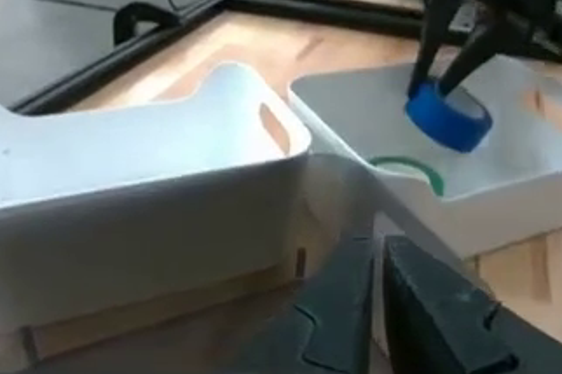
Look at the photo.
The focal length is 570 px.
[request] Tell me whether the blue tape roll is left or right of the end effector.
A. left
B. right
[reply] B.
[request] depth of the blue tape roll
A. 28.7cm
B. 40.4cm
[reply] B.
